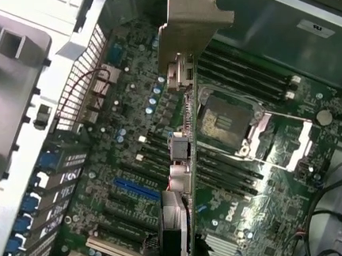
**how far between the processor socket at (219, 117) and the green motherboard at (136, 141)
[centimetres] Digits only.**
10.7

**Let me know the depth of the processor socket at (219, 117). [centimetres] Digits only.**
38.9

**please estimate depth for the point at (247, 213)
[centimetres] Digits only.**
38.5

**camera to the green motherboard at (136, 141) distance pls
[centimetres] Digits only.**
38.6

**Please report the distance between the lens and the point at (264, 86). [centimetres] Digits only.**
39.2

**Less than 20 cm between the lens and the point at (267, 151)? Write 1 for yes and 0 for no.**
0

**What's the 3D distance the point at (61, 2) to the point at (264, 86) in centimetres? Digits only.**
28.3

**How do the point at (61, 2) and the point at (75, 172) compare, which is closer to the camera?**
point at (75, 172)

